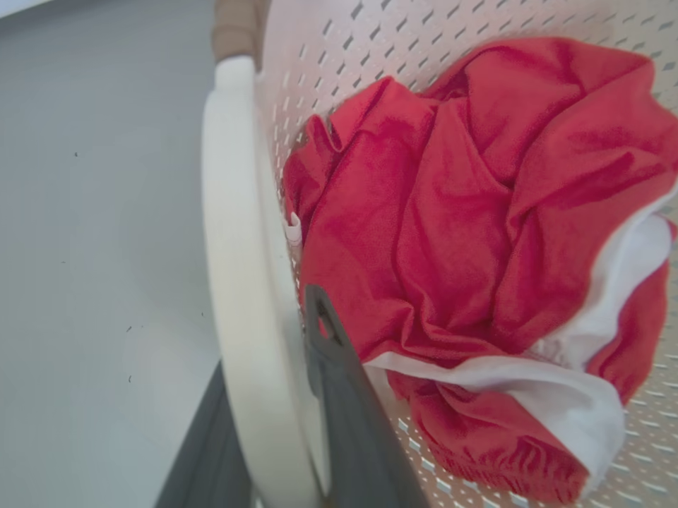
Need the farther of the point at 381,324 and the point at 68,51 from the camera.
point at 68,51
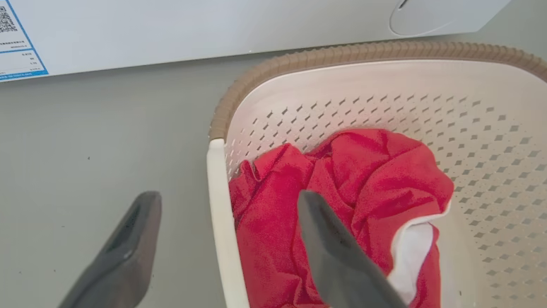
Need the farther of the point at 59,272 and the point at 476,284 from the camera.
point at 476,284
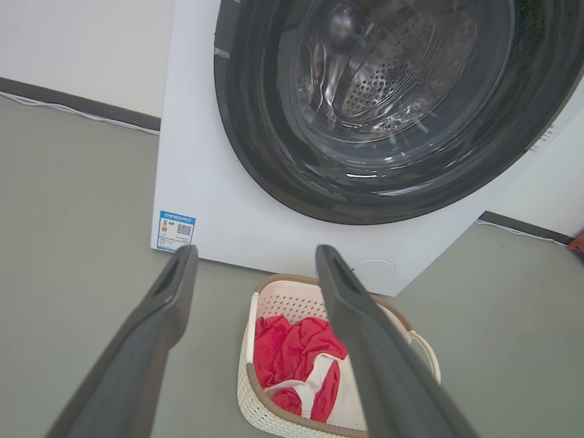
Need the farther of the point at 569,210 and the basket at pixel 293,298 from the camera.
point at 569,210
